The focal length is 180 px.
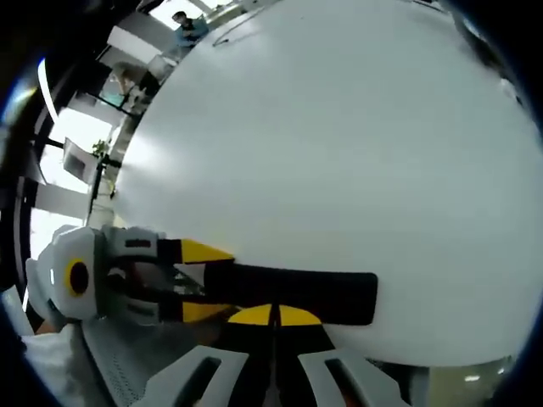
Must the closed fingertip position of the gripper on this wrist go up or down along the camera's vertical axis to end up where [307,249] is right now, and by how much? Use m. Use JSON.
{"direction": "up", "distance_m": 0.030}

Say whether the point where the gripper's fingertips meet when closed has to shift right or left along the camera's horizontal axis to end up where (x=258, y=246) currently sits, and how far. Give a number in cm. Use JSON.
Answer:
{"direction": "left", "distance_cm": 2.6}

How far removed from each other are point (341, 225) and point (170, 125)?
422 mm

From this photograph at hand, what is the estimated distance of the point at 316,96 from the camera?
6.38 inches

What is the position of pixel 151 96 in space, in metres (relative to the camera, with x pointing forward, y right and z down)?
(1.395, -1.472, -1.464)

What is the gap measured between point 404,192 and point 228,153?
7.49 inches

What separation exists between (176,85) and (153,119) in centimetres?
14.5

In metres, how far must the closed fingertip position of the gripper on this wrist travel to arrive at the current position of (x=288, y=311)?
0.034

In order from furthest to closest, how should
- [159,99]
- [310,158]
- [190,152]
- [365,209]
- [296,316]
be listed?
[159,99], [190,152], [310,158], [365,209], [296,316]

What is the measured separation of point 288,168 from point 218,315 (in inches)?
6.11

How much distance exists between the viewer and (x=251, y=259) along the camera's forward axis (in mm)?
162

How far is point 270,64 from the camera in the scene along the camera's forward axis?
8.36 inches

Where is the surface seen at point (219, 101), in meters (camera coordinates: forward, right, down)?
(0.248, -0.093, -0.198)

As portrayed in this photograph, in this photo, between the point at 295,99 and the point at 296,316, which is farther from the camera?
the point at 295,99

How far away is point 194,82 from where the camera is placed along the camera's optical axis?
1.116 ft

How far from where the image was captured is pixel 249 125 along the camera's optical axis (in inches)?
7.80

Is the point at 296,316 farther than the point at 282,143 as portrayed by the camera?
No

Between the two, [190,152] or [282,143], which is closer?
[282,143]

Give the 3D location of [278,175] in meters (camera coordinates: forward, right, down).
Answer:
(0.165, 0.004, -0.039)

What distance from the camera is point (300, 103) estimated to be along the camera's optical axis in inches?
6.67

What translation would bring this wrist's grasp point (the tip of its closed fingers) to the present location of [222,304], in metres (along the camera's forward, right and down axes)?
(0.019, -0.058, 0.025)

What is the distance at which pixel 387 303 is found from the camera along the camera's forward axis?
0.336ft

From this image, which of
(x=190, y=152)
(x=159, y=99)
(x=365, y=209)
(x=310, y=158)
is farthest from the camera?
(x=159, y=99)

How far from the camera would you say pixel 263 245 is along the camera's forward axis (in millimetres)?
160

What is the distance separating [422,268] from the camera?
3.71 inches

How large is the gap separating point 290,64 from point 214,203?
23.1 centimetres

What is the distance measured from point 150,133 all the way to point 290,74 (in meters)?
0.450
